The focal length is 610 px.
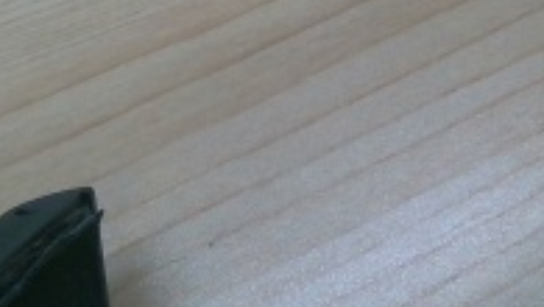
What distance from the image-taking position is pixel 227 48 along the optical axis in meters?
0.130

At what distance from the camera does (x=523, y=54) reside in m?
0.124

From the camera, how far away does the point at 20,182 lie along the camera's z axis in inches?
4.69

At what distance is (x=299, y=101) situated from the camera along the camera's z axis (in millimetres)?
123

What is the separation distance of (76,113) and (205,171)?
0.099 feet

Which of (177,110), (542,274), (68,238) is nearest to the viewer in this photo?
(68,238)

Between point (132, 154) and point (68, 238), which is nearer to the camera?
point (68, 238)

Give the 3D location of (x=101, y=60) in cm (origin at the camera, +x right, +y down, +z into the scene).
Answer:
(-3.6, -2.0, 13.1)

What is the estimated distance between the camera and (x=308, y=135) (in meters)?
0.119

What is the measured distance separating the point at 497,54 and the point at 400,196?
0.039m

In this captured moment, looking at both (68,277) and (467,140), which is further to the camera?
(467,140)

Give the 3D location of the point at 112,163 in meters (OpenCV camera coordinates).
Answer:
(-0.030, 0.002, 0.120)

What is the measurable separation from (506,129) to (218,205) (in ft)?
0.190

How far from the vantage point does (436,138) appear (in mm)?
117

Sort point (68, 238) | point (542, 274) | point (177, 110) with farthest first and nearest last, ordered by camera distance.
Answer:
1. point (177, 110)
2. point (542, 274)
3. point (68, 238)

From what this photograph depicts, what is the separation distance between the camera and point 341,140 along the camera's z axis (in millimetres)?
118

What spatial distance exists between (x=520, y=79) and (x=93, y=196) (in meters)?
0.086

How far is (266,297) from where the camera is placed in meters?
0.105

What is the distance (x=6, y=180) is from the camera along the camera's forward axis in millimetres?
120

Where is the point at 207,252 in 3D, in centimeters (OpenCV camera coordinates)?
(-1.1, 1.8, 11.0)

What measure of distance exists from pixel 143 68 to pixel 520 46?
3.12 inches

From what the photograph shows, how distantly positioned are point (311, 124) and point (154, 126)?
3.1cm

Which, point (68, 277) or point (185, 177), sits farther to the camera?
point (185, 177)
